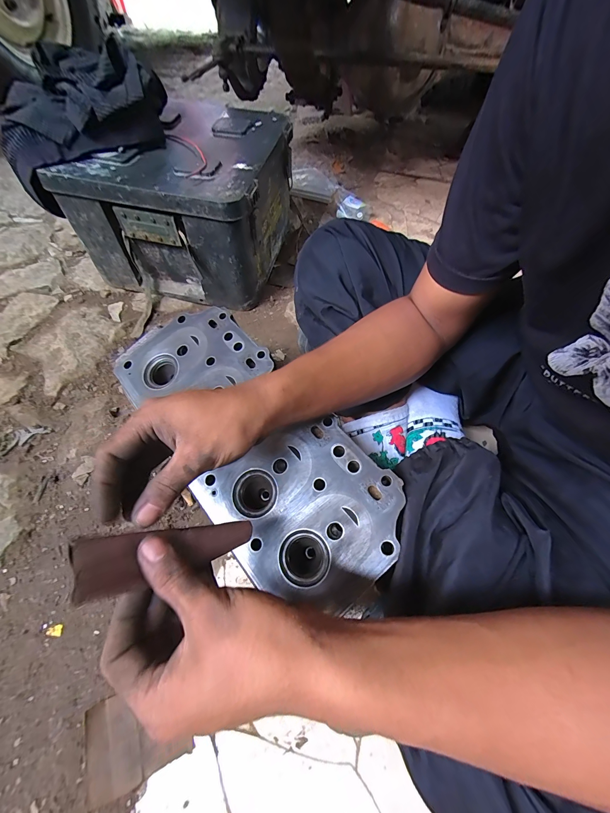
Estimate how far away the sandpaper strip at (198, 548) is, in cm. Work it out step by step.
Edges: (69, 563), (248, 541)
Physical size ≈ 12.6 cm
Size in pixels = √((248 − 69)² + (563 − 541)²) = 180 px
Focal length ≈ 310 px
Depth = focal length × physical size / size in pixels = 310 × 12.6 / 180 = 21.7 cm
